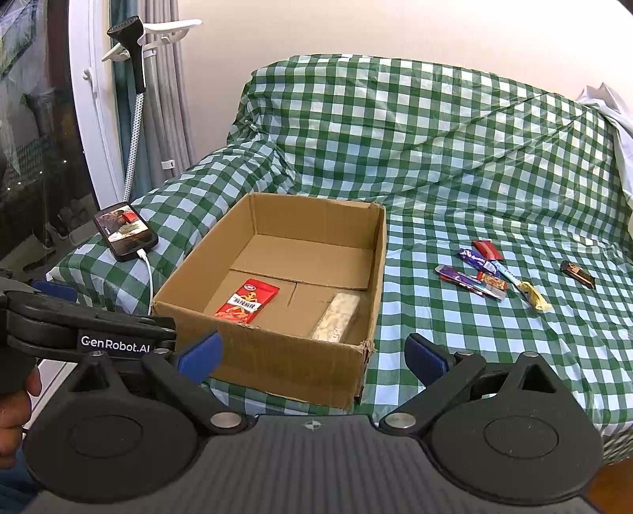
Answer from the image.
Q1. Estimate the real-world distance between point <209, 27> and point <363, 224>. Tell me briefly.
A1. 97.3 cm

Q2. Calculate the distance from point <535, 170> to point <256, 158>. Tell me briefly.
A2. It comes to 79.2 cm.

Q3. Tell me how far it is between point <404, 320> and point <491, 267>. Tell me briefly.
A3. They're about 25.8 cm apart.

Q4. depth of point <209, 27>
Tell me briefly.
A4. It's 79.0 cm away.

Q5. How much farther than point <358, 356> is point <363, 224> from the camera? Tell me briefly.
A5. Roughly 27.6 cm farther from the camera.

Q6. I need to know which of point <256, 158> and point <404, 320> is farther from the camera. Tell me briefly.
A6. Point <256, 158> sits farther back.

